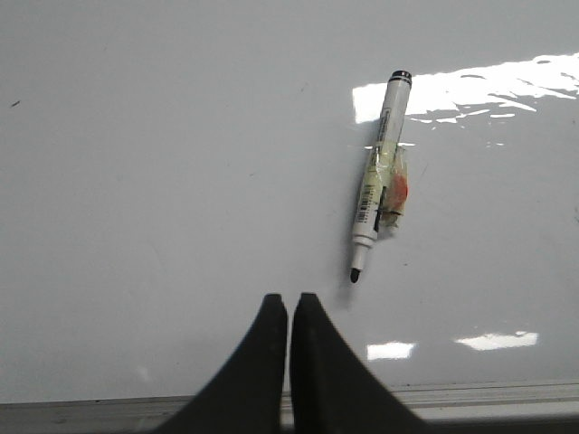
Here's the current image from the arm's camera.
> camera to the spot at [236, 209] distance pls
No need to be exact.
0.29 m
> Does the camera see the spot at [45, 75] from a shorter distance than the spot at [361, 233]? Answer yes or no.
no
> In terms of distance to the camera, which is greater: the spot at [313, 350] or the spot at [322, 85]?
the spot at [322, 85]
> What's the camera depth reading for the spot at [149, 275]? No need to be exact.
0.28 m
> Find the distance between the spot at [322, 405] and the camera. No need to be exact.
0.07 m
